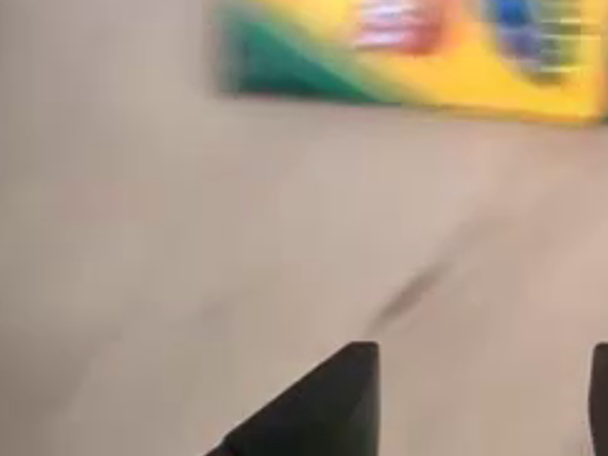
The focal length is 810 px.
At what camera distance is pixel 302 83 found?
0.666ft

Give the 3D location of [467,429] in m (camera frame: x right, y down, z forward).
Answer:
(0.044, 0.054, 0.211)

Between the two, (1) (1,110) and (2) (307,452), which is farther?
(1) (1,110)

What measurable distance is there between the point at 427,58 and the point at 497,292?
64 mm

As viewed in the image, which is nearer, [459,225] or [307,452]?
[307,452]

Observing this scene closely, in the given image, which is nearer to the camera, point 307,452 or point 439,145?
point 307,452

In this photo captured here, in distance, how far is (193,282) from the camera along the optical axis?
210 millimetres

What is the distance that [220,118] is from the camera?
0.210m

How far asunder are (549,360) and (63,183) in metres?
0.134

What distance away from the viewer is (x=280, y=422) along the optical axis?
8.0cm

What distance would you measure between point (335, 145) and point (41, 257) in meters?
0.078

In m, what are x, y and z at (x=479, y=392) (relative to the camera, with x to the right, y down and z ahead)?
(0.047, 0.044, 0.211)

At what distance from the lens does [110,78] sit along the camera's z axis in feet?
0.689

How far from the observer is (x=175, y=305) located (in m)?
0.210

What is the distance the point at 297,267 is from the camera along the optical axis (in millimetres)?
211

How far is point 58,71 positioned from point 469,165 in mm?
107

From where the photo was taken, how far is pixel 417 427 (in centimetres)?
21.1

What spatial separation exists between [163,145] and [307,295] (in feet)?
0.173

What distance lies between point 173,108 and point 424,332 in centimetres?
8.7

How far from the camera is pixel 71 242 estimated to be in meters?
0.210

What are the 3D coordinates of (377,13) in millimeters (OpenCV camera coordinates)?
(19, -53, 200)
